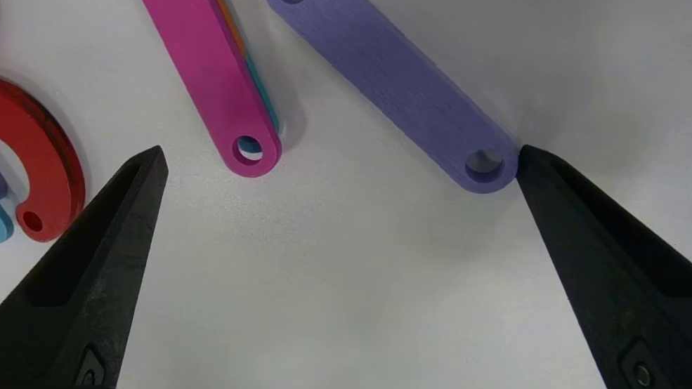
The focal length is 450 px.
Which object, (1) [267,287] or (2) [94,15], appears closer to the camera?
(2) [94,15]

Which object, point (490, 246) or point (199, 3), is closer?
point (199, 3)

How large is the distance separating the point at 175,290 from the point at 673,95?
17.9 centimetres

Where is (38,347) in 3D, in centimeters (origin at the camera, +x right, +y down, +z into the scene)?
(-4.6, 2.3, 6.5)

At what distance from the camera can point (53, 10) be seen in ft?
0.466

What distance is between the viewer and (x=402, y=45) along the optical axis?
12.0cm

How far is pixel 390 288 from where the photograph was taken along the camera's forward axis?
16.0cm

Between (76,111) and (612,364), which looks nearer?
(612,364)

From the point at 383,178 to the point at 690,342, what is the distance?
0.280 ft

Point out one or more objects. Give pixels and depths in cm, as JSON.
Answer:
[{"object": "pink strip", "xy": [194, 43], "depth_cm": 12.5}, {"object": "purple strip", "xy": [389, 71], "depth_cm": 12.3}]

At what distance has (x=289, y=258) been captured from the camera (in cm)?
16.5

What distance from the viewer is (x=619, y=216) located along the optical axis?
95 millimetres

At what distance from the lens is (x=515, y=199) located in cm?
13.6

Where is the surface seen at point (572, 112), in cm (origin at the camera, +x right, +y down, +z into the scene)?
(5.9, -2.1, 12.2)

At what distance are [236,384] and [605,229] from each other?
0.556ft

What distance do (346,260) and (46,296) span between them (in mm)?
100

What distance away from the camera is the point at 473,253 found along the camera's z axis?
0.483 feet

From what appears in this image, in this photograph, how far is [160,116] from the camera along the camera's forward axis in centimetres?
15.1
